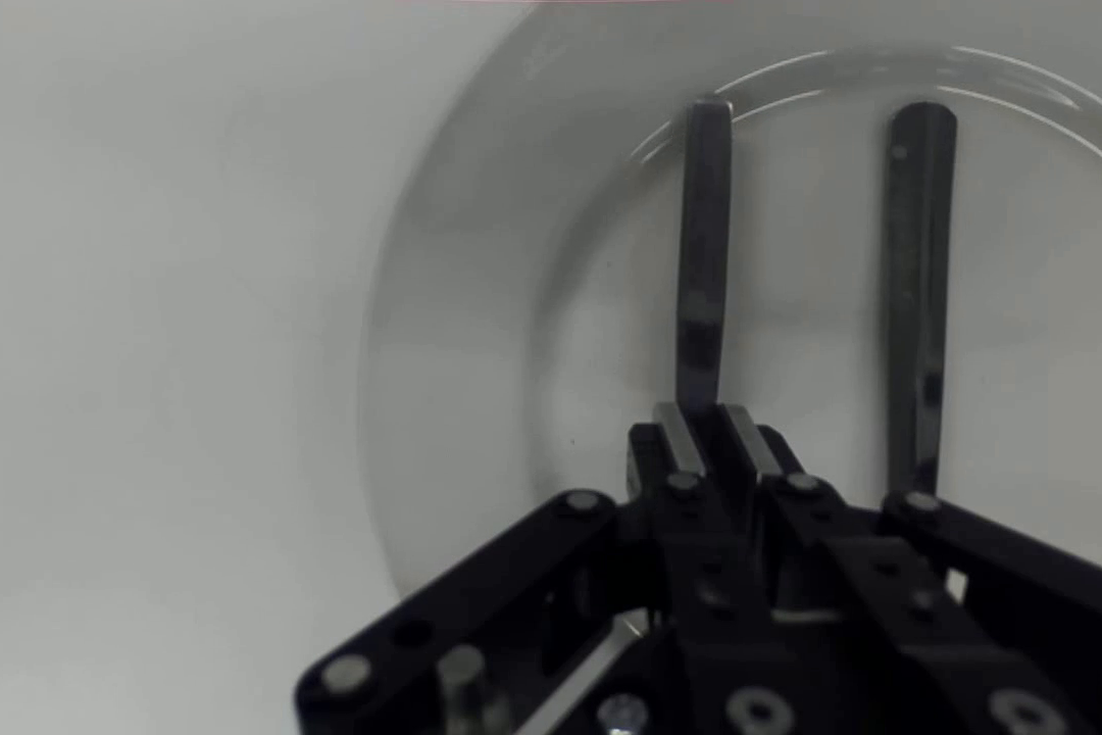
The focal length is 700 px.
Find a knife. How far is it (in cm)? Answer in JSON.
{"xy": [705, 225], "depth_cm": 17.3}
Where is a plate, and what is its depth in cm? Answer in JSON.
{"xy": [452, 358], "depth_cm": 19.7}
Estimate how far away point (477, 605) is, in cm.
9.4
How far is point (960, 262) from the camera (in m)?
0.177
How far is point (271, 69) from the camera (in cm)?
19.4
